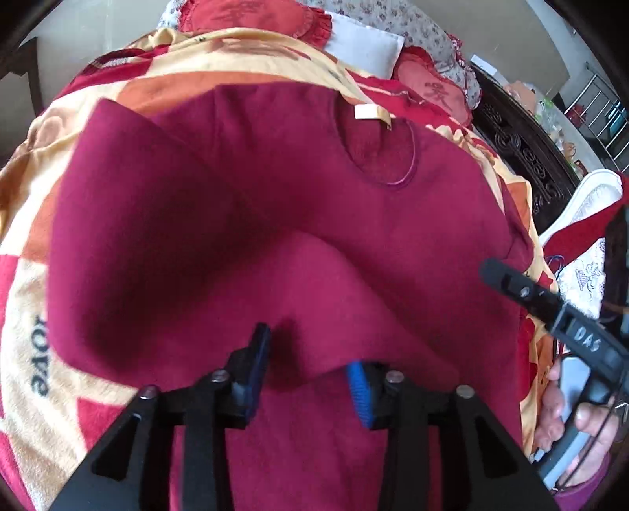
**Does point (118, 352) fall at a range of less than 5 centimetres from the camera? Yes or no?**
no

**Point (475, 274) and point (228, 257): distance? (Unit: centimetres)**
23.6 centimetres or so.

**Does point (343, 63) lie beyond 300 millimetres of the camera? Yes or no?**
yes

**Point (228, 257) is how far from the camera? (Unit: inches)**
I'd estimate 5.4 inches.

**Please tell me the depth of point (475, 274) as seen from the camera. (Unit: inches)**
Around 8.2 inches.

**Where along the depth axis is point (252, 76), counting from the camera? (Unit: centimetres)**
Maybe 19.7 centimetres.

